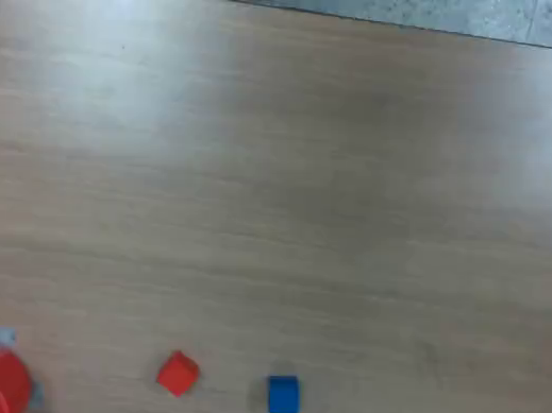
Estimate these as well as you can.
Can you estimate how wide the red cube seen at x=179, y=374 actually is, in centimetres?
2.9 centimeters.
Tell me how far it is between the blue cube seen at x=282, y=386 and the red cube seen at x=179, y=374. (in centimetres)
8.9 centimeters.
